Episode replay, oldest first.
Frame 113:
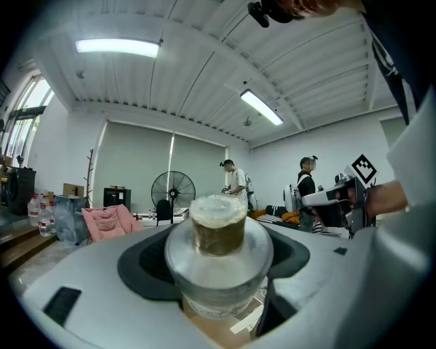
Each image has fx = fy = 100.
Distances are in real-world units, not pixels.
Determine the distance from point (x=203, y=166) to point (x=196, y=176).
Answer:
Straight line: 40cm.
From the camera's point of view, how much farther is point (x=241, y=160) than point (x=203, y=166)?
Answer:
About 63cm.
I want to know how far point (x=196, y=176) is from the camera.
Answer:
287cm, roughly.
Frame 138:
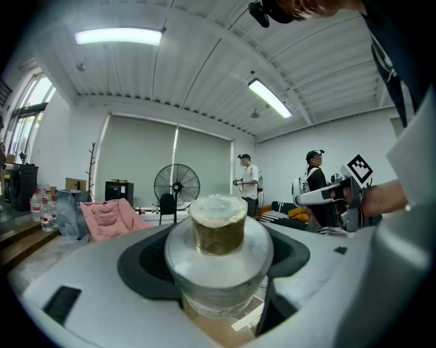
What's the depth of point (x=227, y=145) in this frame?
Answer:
I'd say 335cm.
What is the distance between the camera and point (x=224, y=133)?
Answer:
It's about 308cm away.
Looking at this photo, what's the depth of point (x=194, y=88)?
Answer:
Depth: 170cm.
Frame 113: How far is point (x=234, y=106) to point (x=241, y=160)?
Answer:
195cm or so.
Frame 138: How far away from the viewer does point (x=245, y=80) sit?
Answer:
Maybe 144cm.
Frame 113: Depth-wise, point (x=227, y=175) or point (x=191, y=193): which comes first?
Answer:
Point (x=191, y=193) is the nearer one.
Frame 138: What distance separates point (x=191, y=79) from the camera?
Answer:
Close to 147cm.
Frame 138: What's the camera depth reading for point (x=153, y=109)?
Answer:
Roughly 201cm.
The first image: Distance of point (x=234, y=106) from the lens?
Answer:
Depth: 208cm.
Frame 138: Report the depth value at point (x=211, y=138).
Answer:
About 306cm.
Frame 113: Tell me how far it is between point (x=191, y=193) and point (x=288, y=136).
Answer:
Estimated: 331cm.
